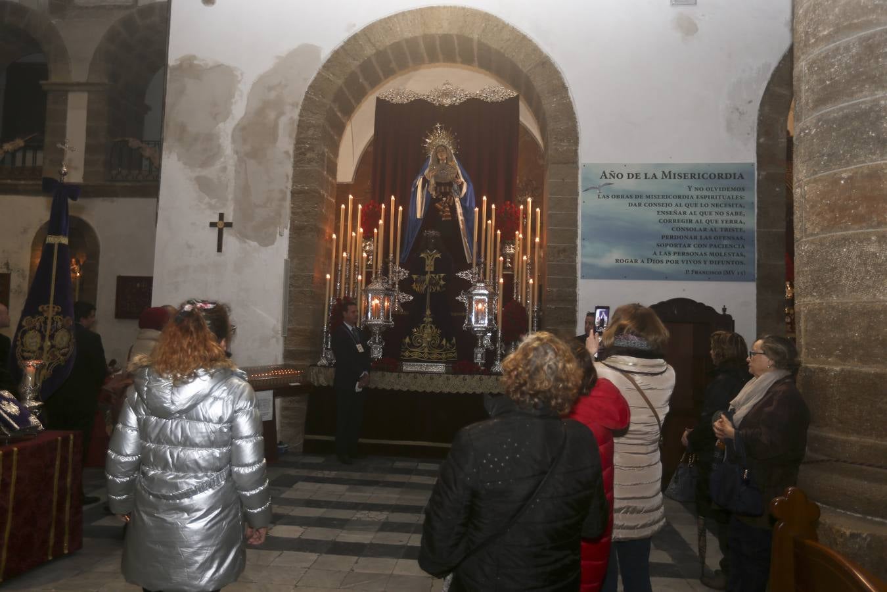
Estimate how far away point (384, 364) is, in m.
6.684
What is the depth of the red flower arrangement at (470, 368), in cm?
653.1
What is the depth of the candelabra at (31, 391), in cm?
369.1
